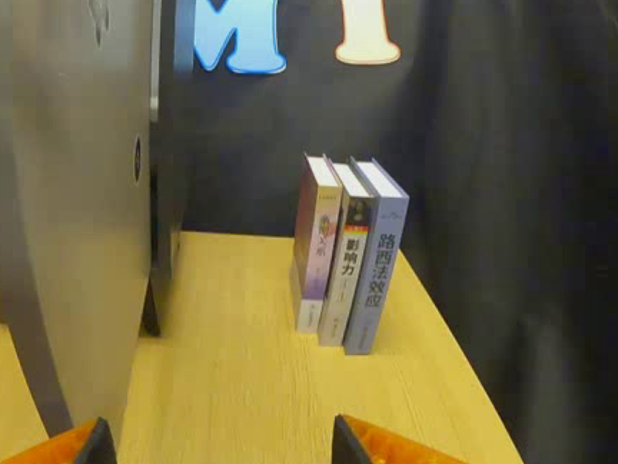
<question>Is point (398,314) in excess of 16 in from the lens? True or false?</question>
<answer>true</answer>
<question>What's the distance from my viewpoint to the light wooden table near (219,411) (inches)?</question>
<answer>approximately 17.4 in</answer>
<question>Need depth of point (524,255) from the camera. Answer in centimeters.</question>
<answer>approximately 87.7 cm</answer>
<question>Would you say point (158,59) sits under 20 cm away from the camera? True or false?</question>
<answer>false</answer>
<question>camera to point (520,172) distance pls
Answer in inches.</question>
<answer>approximately 34.9 in</answer>
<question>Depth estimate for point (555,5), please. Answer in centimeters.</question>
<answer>approximately 74.5 cm</answer>
